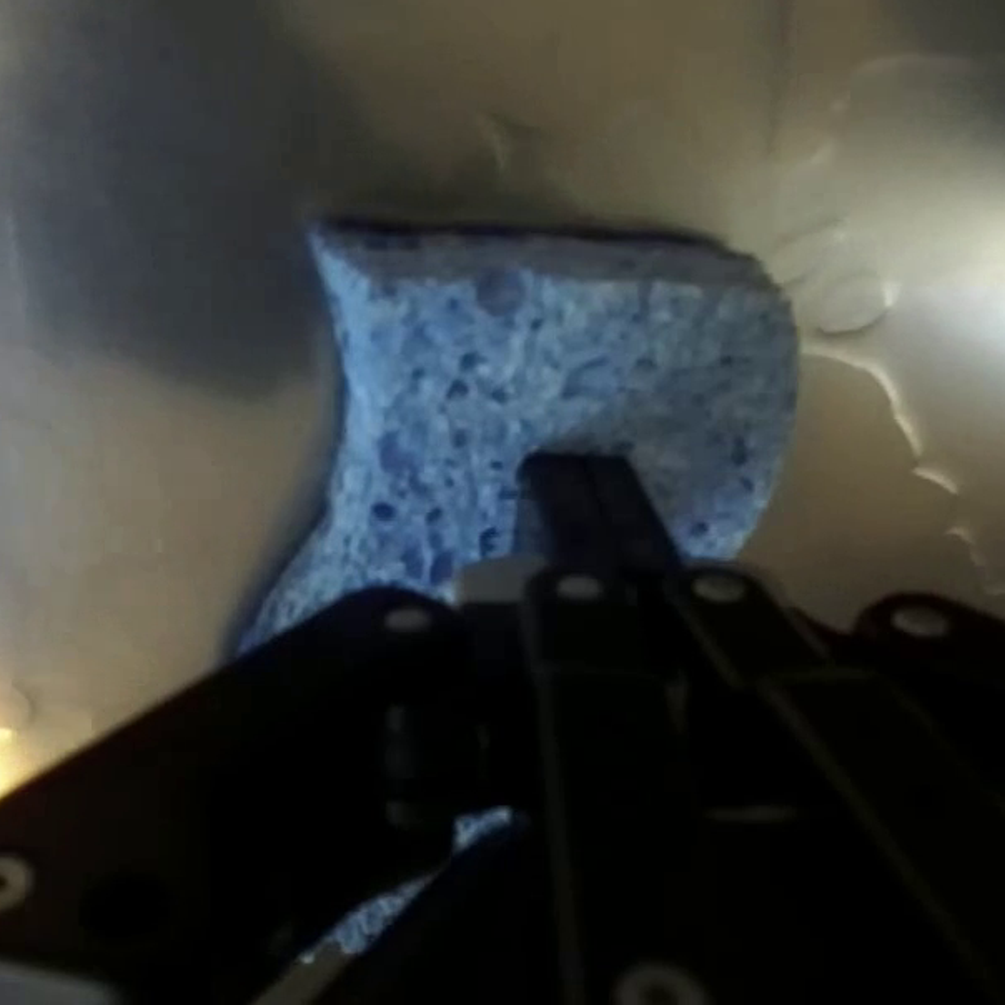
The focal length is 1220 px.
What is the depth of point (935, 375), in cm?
19.4
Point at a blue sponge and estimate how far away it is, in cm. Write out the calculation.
Position in the image: (559, 366)
Opposite edges: (337, 437), (784, 453)
Size in the image = √((784 − 337)² + (453 − 437)²) = 447 px
Real size ≈ 6.6 cm
Distance = focal length × real size / size in the image = 1220 × 6.6 / 447 = 18.0 cm
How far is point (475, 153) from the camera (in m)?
0.163
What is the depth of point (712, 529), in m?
0.182
